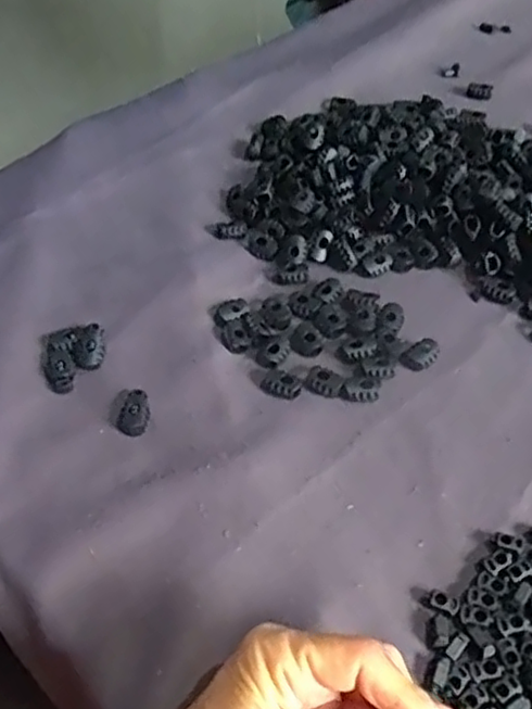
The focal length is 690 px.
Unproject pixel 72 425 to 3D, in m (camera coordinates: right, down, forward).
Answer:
(-0.112, 0.041, 0.399)

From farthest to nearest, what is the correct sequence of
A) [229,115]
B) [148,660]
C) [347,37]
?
[347,37], [229,115], [148,660]

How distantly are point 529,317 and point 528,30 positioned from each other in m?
0.42

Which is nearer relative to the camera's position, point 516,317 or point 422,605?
point 422,605

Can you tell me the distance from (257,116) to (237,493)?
1.217 feet

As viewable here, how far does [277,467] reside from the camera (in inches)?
14.62

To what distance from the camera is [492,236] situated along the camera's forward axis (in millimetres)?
475

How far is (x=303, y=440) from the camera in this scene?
387 mm

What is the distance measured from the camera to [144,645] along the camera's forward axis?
0.31 m

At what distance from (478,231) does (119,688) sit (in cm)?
35.9

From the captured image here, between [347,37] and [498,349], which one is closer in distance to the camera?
[498,349]

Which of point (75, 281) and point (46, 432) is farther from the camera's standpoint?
point (75, 281)

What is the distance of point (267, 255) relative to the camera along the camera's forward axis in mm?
493

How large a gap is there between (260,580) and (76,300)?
0.23 metres

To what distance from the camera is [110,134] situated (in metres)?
0.58

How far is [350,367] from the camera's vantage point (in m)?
0.42

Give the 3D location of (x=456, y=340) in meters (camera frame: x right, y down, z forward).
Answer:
(0.120, -0.009, 0.441)

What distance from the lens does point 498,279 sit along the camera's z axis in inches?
18.47

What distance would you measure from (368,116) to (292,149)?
0.231 feet

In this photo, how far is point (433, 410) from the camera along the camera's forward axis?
1.332ft

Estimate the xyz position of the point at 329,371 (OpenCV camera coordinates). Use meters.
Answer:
(0.038, 0.010, 0.416)

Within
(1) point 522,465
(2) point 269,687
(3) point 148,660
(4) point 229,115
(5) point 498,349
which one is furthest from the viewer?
(4) point 229,115

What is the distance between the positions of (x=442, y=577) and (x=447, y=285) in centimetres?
21.0
